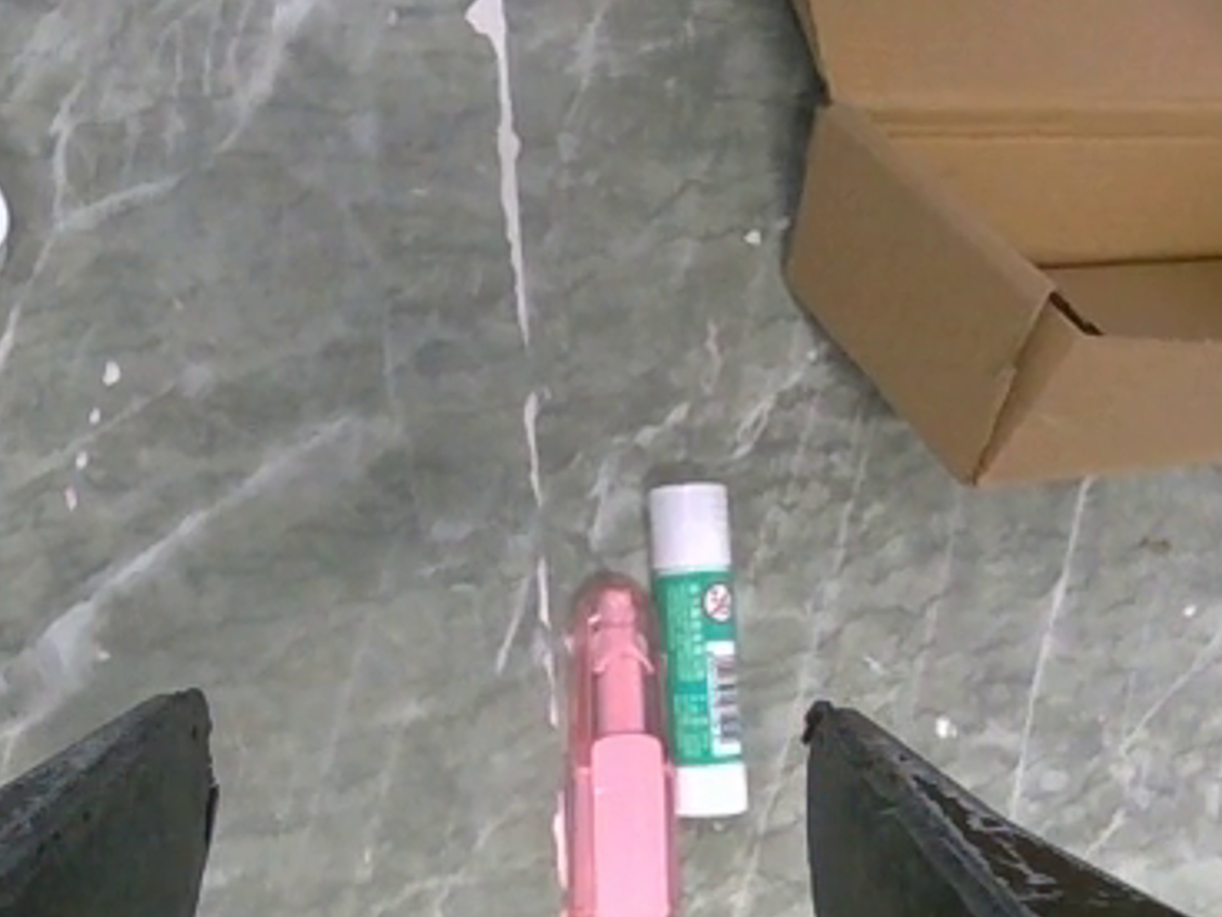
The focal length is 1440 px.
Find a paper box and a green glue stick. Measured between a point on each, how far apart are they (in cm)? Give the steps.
Paper box: pixel (1140, 270), depth ≈ 43.4 cm
Green glue stick: pixel (689, 526), depth ≈ 35.5 cm
Gap across the image ≈ 16.5 cm
Depth gap = 43.4 - 35.5 = 7.9 cm
Total distance = √(gap across the image² + depth gap²) = √(16.5² + 7.9²) = 18.3 cm
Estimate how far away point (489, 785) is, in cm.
34.8
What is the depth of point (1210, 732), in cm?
43.5
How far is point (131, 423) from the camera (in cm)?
32.4
